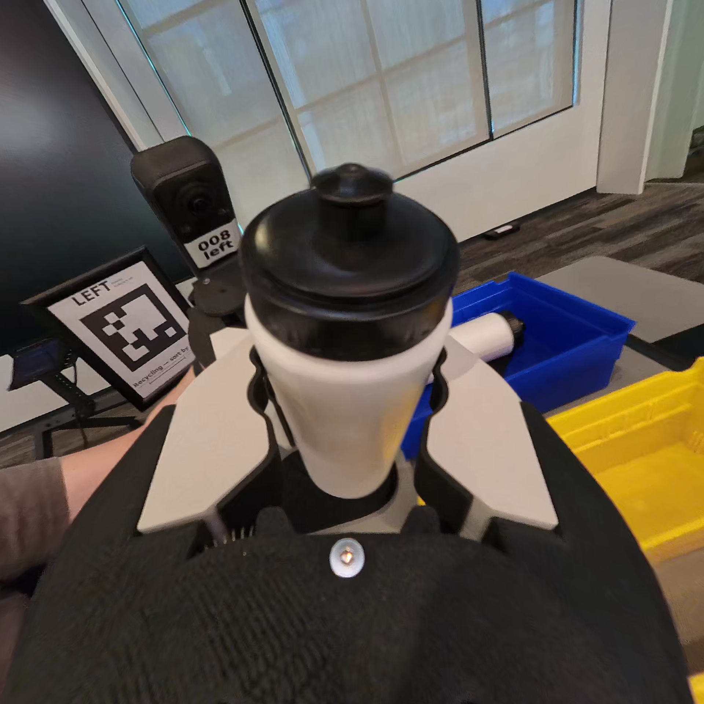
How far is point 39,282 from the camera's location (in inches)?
43.90

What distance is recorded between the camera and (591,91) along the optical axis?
7.891 feet

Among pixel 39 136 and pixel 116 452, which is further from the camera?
pixel 39 136

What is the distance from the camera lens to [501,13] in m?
2.140

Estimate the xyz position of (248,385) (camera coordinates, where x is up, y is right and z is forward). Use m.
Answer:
(-0.011, -0.034, 0.096)

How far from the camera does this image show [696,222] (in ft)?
6.113

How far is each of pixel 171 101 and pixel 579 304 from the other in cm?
289.6

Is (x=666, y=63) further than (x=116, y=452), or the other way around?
(x=666, y=63)

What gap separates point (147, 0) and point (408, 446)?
3.094 m

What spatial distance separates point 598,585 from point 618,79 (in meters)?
3.702

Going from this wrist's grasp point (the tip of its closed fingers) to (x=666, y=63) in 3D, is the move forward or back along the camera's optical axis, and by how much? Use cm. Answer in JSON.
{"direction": "forward", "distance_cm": 206.2}

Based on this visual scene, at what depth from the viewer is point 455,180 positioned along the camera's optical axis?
101.76 inches

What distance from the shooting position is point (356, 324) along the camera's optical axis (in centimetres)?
6.9

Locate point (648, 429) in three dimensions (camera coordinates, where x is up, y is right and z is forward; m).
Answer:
(-0.077, 0.294, 0.293)

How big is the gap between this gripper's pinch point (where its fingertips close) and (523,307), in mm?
456

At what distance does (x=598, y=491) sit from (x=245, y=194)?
289.0cm

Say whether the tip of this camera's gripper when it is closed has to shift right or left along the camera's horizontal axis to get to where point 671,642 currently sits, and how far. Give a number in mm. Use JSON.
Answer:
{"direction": "right", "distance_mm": 49}

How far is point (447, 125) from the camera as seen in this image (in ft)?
7.963

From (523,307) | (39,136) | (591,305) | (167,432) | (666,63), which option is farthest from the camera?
(666,63)

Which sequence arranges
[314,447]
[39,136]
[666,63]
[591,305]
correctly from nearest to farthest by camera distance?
[314,447], [591,305], [39,136], [666,63]

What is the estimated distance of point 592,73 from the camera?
2.346 meters

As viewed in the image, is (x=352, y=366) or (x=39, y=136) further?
(x=39, y=136)

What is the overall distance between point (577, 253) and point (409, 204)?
2589 mm

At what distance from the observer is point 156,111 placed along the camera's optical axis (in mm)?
2105

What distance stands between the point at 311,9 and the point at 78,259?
89.44 inches

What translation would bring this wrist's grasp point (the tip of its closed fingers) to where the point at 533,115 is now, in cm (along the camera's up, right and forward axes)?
(198.3, 152.9, 233.8)

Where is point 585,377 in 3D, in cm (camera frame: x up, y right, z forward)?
(-3.0, 28.3, 35.9)
